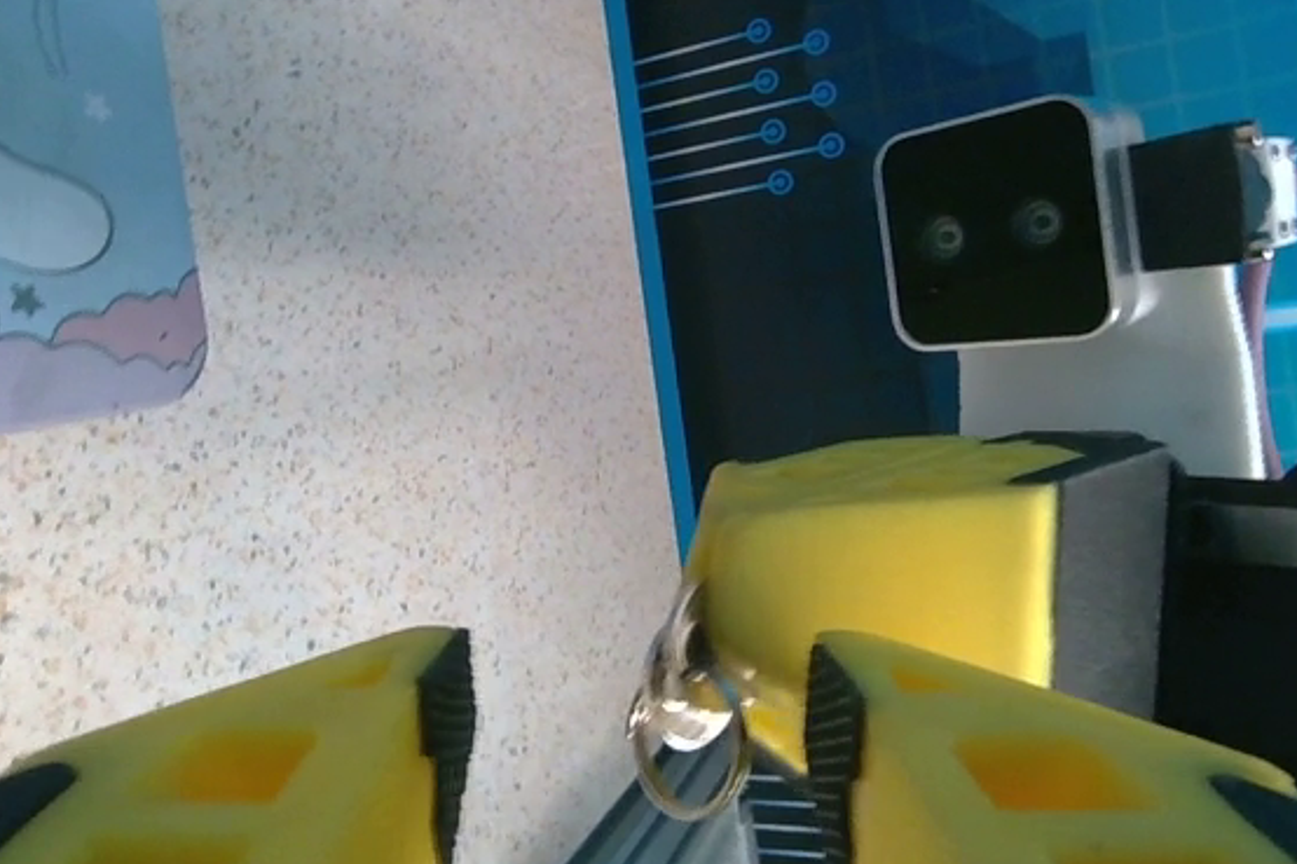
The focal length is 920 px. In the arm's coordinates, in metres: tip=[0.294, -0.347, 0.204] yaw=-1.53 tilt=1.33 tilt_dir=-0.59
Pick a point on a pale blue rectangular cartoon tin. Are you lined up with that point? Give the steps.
Pale blue rectangular cartoon tin: at (33, 247)
Where the gripper would land if it went straight down: (637, 675)
Offset right in the image ≈ -0.006 m
Offset up in the image ≈ 0.073 m
Image right, in the arm's axes = (cos(yaw), sin(yaw)) = (cos(-1.53), sin(-1.53)) = (0.041, -0.999)
Image up, in the arm's axes = (-sin(yaw), cos(yaw)) = (0.999, 0.041)
Move = offset right · image right + offset up · image up = -0.006 · (0.041, -0.999) + 0.073 · (0.999, 0.041) = (0.073, 0.009) m
Target = tip + move = (0.294, -0.347) + (0.073, 0.009) = (0.367, -0.338) m
Length of the move = √(0.073² + 0.009²) = 0.074 m
Lined up (within 0.02 m)? 0.074 ≥ 0.02, so no
